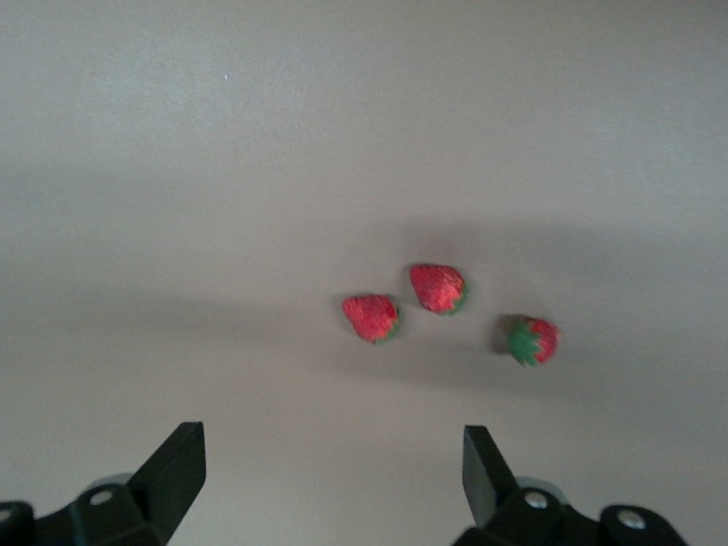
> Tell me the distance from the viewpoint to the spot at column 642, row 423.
The spot at column 642, row 423 sits about 31.8 centimeters away.
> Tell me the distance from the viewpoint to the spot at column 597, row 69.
The spot at column 597, row 69 sits about 26.0 centimeters away.
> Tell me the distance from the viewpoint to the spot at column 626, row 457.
The spot at column 626, row 457 sits about 32.6 centimeters away.
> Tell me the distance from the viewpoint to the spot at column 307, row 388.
The spot at column 307, row 388 sits about 32.2 centimeters away.
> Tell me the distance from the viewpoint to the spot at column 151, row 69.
The spot at column 151, row 69 sits about 27.0 centimeters away.
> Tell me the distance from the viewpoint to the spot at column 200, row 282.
The spot at column 200, row 282 sits about 30.4 centimeters away.
